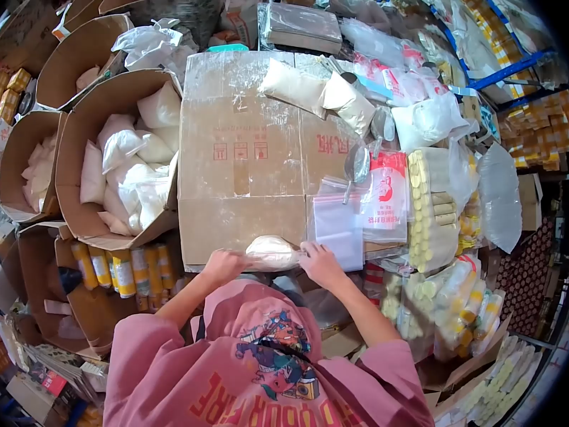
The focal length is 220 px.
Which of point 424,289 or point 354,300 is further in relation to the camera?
point 424,289

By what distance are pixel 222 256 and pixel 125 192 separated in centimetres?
80.3

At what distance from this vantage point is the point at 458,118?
0.726 m

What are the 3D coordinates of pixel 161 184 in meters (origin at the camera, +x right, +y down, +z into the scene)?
(-0.590, -0.139, 0.933)

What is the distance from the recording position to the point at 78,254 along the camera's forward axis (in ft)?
2.248

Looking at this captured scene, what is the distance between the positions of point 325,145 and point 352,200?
240 millimetres

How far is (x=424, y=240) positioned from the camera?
85.1 centimetres

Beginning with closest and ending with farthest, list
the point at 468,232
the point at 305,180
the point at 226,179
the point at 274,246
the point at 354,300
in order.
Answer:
the point at 354,300, the point at 274,246, the point at 226,179, the point at 305,180, the point at 468,232

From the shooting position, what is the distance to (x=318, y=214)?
82.5 cm

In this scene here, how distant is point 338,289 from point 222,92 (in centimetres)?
78.6

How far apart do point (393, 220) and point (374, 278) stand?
26.94 inches

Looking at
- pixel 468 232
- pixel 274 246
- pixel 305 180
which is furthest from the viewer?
pixel 468 232

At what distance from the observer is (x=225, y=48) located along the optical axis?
99.3cm

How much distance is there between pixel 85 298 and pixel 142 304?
0.490 metres

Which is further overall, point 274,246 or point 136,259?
point 136,259

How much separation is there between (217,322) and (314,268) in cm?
27.1

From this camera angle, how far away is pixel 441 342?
78.0cm

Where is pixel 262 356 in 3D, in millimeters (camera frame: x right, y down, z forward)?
(-33, 255, 330)

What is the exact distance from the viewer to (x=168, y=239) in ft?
3.478

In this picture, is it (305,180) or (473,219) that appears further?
(473,219)

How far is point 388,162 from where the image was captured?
33.04 inches

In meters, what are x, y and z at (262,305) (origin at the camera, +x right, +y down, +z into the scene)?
(-0.053, 0.237, 0.525)

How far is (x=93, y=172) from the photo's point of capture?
0.807 metres
